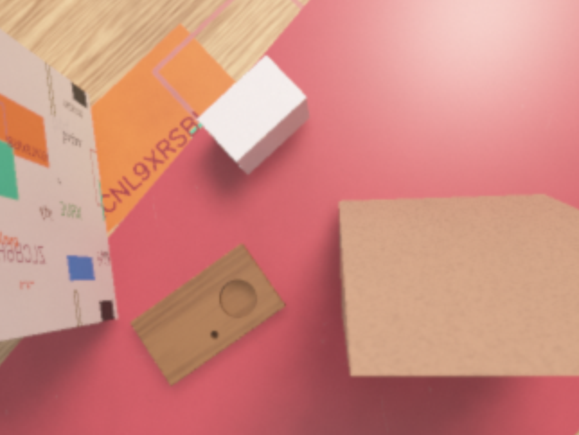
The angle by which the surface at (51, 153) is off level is 90 deg.
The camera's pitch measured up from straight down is 7 deg.
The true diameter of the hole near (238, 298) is 20 millimetres.
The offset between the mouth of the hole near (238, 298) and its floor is 6 millimetres.
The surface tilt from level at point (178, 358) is 0 deg.
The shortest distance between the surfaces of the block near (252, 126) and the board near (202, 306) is 38 millimetres.
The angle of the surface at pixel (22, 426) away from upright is 90 deg.
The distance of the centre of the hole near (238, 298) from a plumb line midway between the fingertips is 40 millimetres.
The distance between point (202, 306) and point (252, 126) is 98 millimetres.
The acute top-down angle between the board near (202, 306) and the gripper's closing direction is 35 deg.
